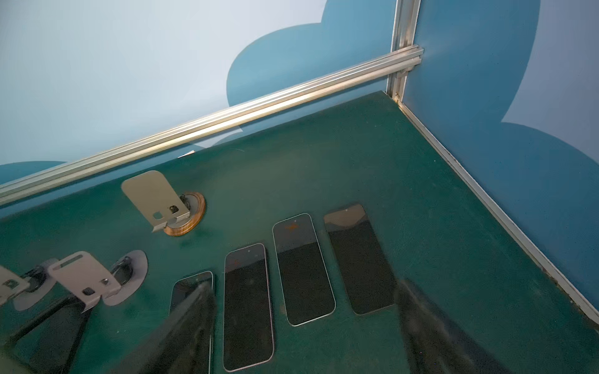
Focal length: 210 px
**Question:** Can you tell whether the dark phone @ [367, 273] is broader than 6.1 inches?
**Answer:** No

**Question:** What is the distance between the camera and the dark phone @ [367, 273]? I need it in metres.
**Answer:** Maybe 0.303 metres.

